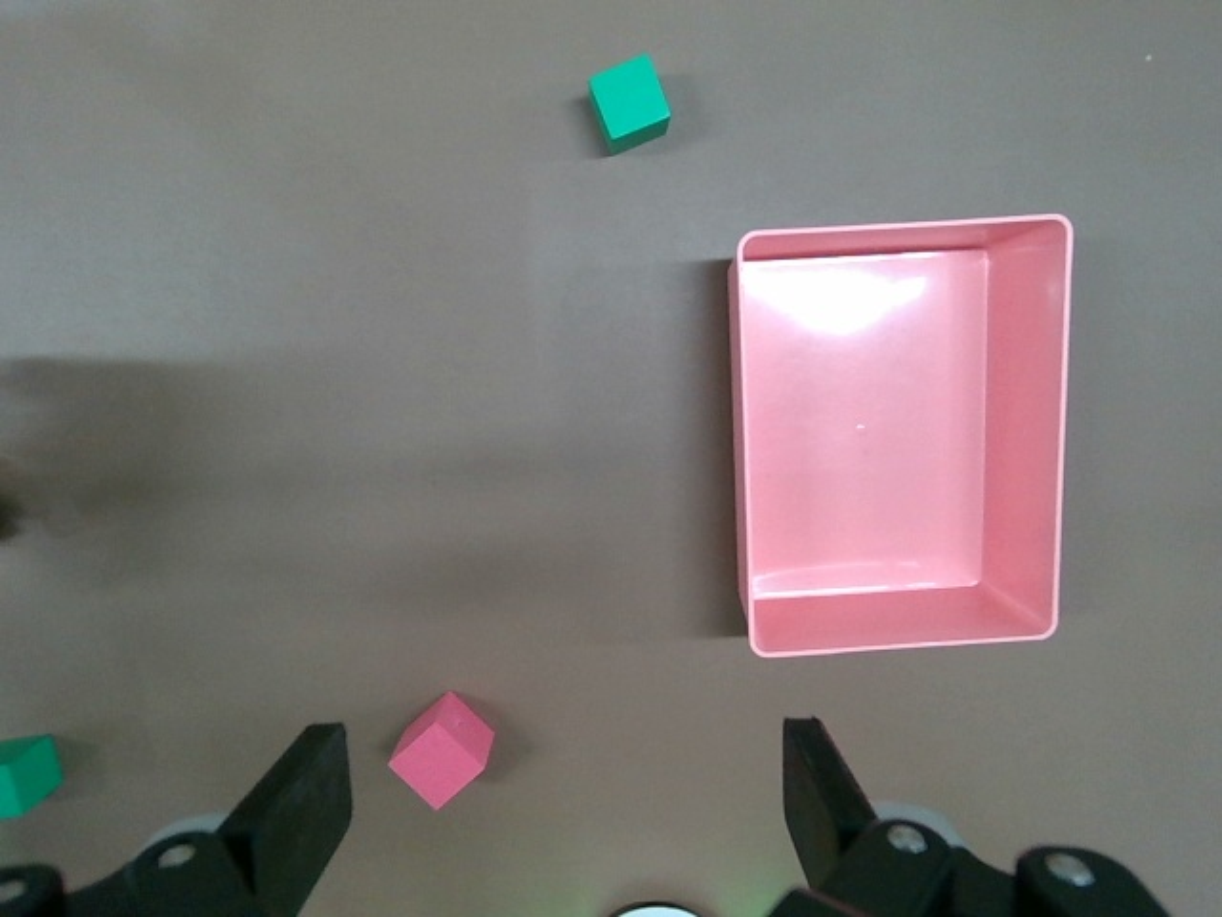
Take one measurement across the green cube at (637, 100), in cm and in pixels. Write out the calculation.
Physical size ≈ 5.2 cm
Edges: (598, 115), (662, 92)
Size in the image = √((662 − 598)² + (115 − 92)²) = 68 px
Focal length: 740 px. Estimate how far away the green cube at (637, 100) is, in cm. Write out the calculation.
Distance = focal length × physical size ÷ size in the image = 740 × 5.2 ÷ 68 = 56.6 cm
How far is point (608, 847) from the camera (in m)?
0.712
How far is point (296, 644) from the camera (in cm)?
67.3
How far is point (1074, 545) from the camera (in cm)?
66.2
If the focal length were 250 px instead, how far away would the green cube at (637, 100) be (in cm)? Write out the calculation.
Distance = focal length × physical size ÷ size in the image = 250 × 5.2 ÷ 68 = 19.1 cm
